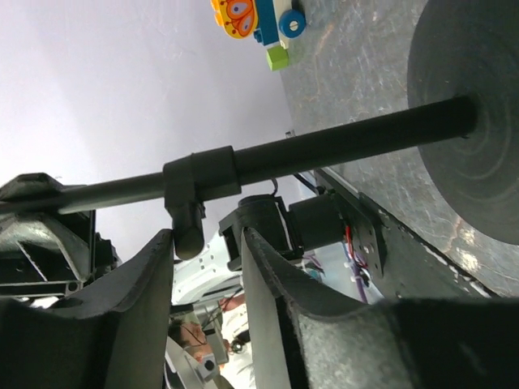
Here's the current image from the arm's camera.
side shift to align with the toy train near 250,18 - right by 43mm
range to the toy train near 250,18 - 377mm
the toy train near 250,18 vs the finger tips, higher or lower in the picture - higher
